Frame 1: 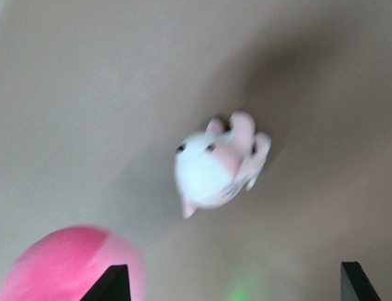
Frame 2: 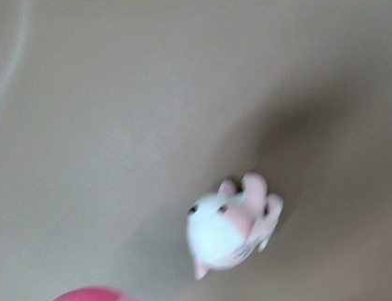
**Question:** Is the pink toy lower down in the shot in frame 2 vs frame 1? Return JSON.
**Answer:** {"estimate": "yes"}

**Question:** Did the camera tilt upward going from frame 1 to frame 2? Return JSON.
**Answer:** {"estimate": "yes"}

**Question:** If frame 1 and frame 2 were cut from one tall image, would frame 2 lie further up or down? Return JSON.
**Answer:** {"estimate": "up"}

